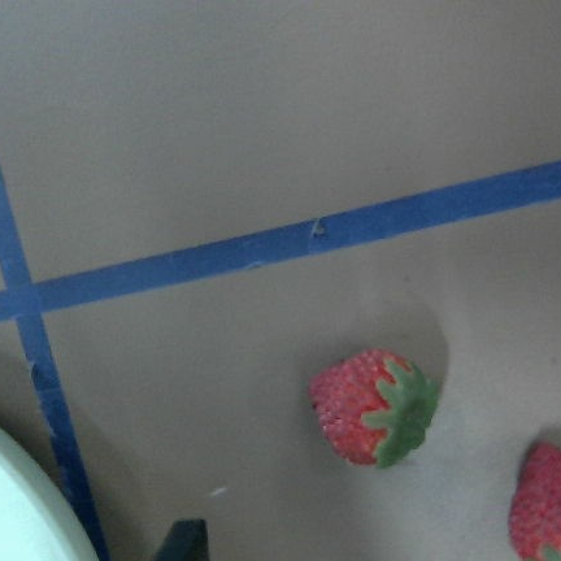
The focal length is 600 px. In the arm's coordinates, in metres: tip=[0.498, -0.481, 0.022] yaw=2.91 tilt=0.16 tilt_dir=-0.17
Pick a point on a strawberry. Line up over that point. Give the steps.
Strawberry: pixel (373, 401)
Going straight down, the gripper lands at: (396, 491)
Gap right in the image ≈ -0.004 m
Gap up in the image ≈ 0.034 m
Image right, in the arm's axes = (cos(yaw), sin(yaw)) = (cos(2.91), sin(2.91)) = (-0.973, 0.230)
Image up, in the arm's axes = (-sin(yaw), cos(yaw)) = (-0.230, -0.973)
Move = gap right * image right + gap up * image up = -0.004 * (-0.973, 0.230) + 0.034 * (-0.230, -0.973) = (-0.004, -0.034) m
New position = tip + move = (0.498, -0.481) + (-0.004, -0.034) = (0.494, -0.515) m
Length of the move = sqrt((-0.004)^2 + (-0.034)^2) = 0.034 m
Lined up already (within 0.02 m)? 0.034 >= 0.02, so no
